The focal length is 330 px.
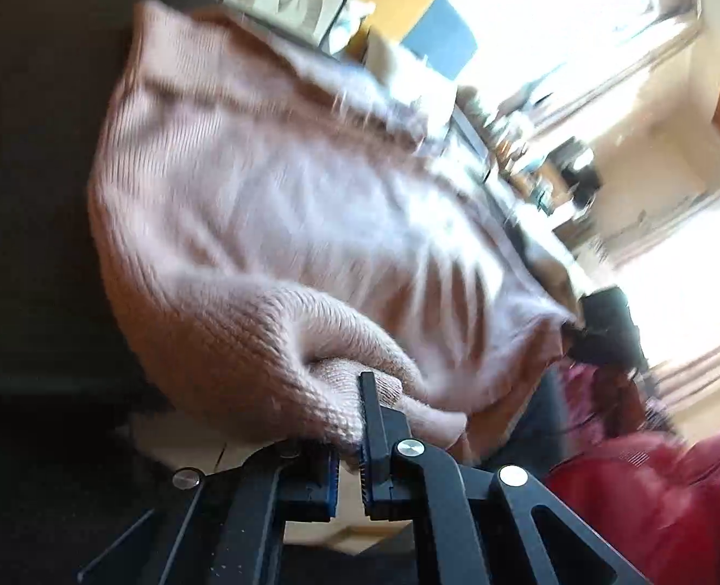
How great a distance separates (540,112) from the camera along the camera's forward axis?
1.638 m

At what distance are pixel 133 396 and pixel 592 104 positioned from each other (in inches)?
94.08

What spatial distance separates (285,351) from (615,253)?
3.340 m

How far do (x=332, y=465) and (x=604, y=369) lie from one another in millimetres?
412

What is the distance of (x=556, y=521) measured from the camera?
0.050 meters

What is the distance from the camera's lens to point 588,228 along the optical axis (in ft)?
8.477

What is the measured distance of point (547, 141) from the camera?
1.754m

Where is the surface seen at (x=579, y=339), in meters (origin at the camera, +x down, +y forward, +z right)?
(0.060, 0.373, 0.294)

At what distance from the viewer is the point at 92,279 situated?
112 millimetres

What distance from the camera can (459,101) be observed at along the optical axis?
1545 millimetres

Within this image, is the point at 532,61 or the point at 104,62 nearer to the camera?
the point at 104,62

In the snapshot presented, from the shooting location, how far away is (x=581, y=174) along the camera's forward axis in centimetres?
232.4

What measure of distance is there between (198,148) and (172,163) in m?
0.023

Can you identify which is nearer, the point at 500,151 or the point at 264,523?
the point at 264,523

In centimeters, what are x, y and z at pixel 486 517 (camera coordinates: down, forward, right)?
(5.3, 6.2, 3.1)

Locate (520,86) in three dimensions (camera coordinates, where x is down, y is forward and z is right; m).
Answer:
(-1.271, 1.602, 1.007)

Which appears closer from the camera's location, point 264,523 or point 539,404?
point 264,523

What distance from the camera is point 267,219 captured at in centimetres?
18.0

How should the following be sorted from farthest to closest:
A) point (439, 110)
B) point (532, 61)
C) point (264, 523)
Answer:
point (532, 61)
point (439, 110)
point (264, 523)

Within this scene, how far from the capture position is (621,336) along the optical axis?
1.046 ft

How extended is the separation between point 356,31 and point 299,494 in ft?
3.701

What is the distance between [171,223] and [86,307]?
2.16 inches

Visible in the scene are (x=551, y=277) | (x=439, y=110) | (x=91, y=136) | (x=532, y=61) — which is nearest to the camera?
(x=91, y=136)
